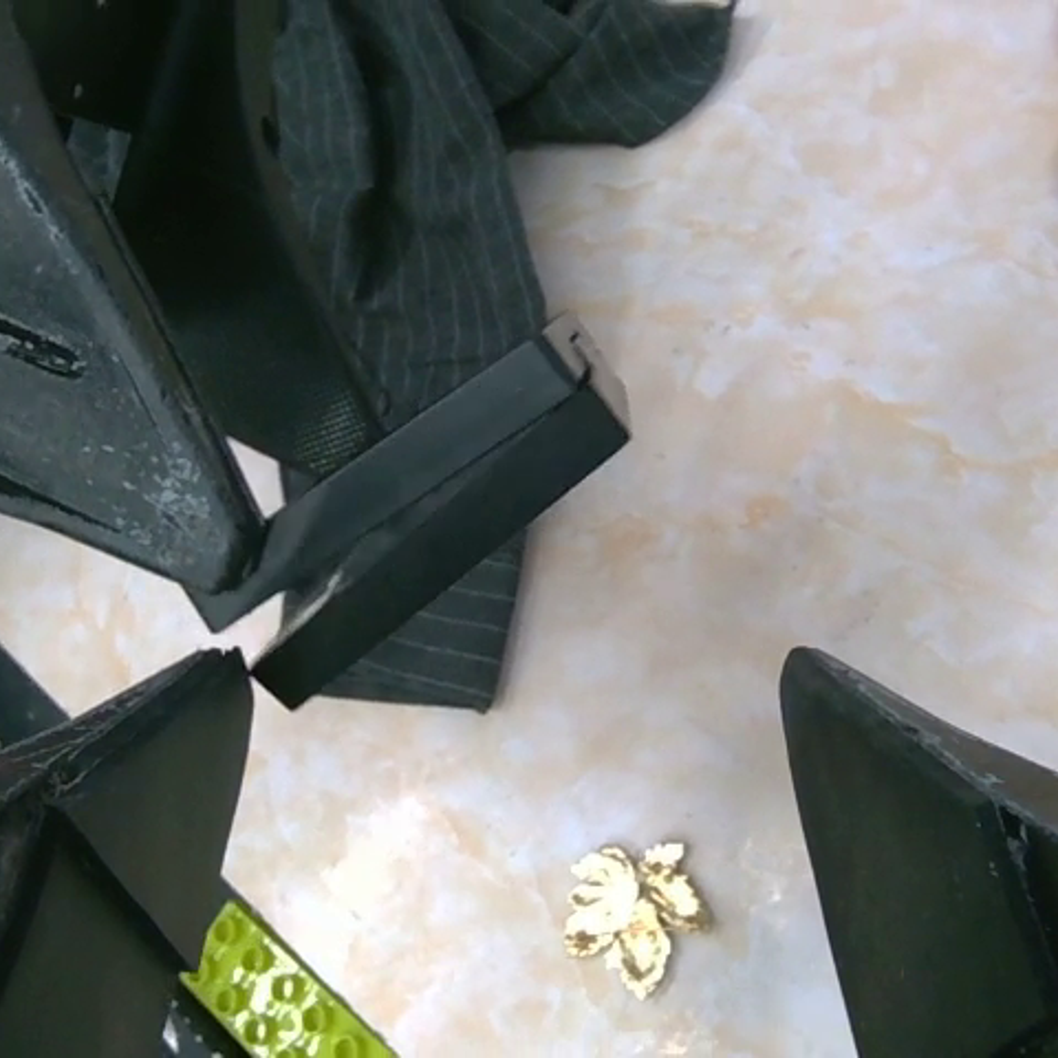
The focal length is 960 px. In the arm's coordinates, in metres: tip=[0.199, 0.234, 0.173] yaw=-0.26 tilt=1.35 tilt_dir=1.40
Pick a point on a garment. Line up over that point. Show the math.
Garment: at (419, 82)
Going straight down, the gripper lands at: (711, 831)
Error right in the image: about -0.080 m
Error up in the image: about 0.280 m
Image right, in the arm's axes = (cos(yaw), sin(yaw)) = (cos(-0.26), sin(-0.26)) = (0.966, -0.257)
Image up, in the arm's axes = (-sin(yaw), cos(yaw)) = (0.257, 0.966)
Move = error right * image right + error up * image up = -0.080 * (0.966, -0.257) + 0.280 * (0.257, 0.966) = (-0.005, 0.291) m
New position = tip + move = (0.199, 0.234) + (-0.005, 0.291) = (0.194, 0.525) m
Length of the move = sqrt((-0.005)^2 + 0.291^2) = 0.291 m
Lined up before moving (within 0.02 m)? 0.291 >= 0.02, so no
